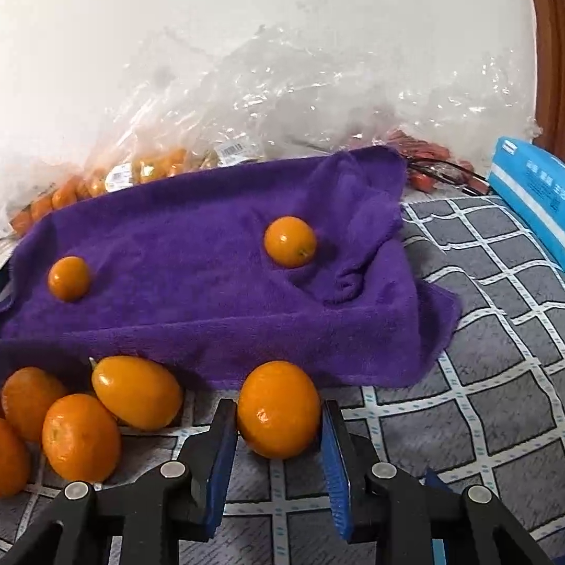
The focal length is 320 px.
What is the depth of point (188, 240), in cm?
24.4
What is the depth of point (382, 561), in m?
0.05
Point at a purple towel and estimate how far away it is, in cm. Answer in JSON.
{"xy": [189, 296], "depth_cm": 19.3}
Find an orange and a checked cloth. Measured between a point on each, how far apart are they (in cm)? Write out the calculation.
Orange: pixel (279, 415), depth ≈ 10.2 cm
Checked cloth: pixel (534, 390), depth ≈ 11.0 cm
Gap across the image ≈ 11.6 cm
Depth gap = 11.0 - 10.2 = 0.8 cm
Total distance = √(gap across the image² + depth gap²) = √(11.6² + 0.8²) = 11.6 cm
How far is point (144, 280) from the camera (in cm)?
21.2
